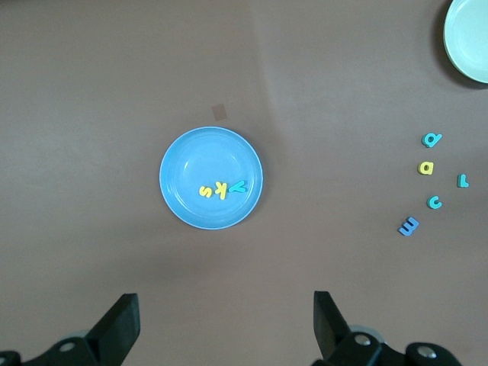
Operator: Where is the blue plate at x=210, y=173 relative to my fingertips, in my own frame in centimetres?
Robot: 6 centimetres to the left, 5 centimetres up, 43 centimetres forward
